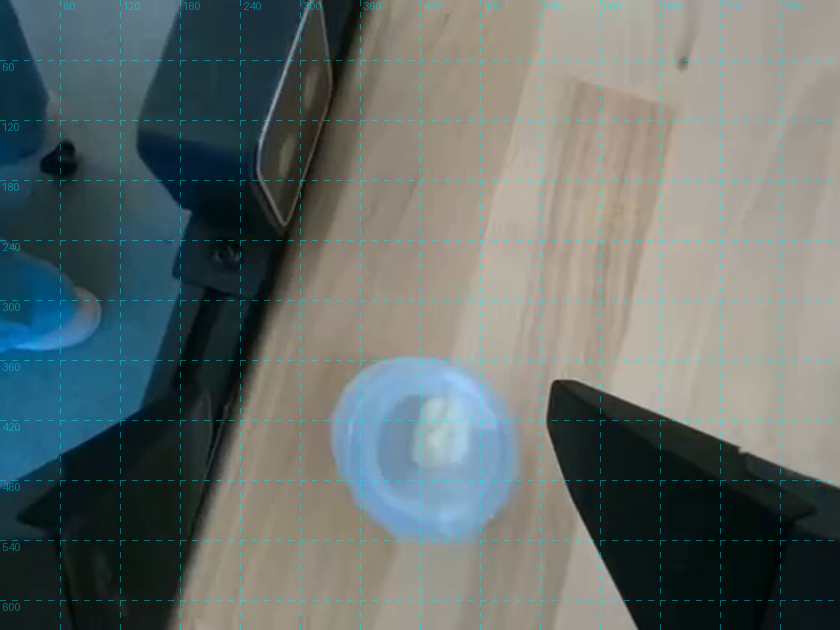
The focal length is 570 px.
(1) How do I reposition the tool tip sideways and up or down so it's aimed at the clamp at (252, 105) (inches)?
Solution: 1.1 inches left and 2.2 inches up
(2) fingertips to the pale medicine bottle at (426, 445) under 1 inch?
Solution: yep
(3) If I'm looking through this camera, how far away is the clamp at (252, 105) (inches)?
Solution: 4.3 inches
